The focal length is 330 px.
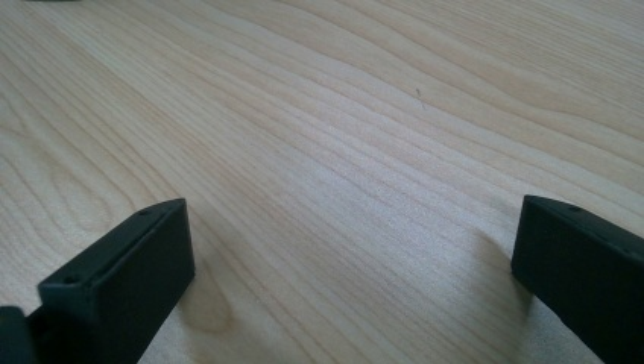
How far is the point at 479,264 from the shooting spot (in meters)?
0.10

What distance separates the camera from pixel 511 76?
129 mm

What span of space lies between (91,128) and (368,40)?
0.11 metres

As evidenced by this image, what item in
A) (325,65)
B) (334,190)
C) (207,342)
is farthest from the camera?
(325,65)

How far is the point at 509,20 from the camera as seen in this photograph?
14.5cm

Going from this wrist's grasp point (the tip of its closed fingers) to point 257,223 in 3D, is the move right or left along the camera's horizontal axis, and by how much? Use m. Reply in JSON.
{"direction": "left", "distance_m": 0.028}

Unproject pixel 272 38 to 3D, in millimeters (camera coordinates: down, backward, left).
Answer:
(-61, -140, 21)

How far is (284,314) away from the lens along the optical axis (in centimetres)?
8.9

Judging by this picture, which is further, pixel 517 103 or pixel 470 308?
pixel 517 103

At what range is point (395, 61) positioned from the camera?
133 millimetres

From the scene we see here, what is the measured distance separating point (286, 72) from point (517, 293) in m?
0.11

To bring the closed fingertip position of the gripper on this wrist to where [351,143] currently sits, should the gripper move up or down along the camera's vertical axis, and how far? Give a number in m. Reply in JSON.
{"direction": "up", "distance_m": 0.020}

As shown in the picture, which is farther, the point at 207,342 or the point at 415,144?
the point at 415,144

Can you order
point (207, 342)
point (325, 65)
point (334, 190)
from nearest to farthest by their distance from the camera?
point (207, 342) → point (334, 190) → point (325, 65)

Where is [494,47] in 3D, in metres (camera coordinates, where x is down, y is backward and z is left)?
(-0.056, -0.137, -0.072)

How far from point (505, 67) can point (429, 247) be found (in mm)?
85

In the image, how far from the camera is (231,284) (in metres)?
0.09

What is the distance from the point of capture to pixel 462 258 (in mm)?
96

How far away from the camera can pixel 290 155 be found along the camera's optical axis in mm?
113

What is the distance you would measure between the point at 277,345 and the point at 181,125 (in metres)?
0.08

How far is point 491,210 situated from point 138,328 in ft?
0.32

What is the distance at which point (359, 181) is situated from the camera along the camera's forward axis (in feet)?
0.35

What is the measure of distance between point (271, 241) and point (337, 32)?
3.76 inches

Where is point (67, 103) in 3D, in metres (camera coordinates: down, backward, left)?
(-0.030, -0.124, 0.096)

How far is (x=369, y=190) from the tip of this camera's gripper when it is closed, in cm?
1.0

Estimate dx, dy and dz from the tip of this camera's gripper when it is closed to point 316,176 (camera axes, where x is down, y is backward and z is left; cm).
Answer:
(-0.8, 0.3, 1.0)
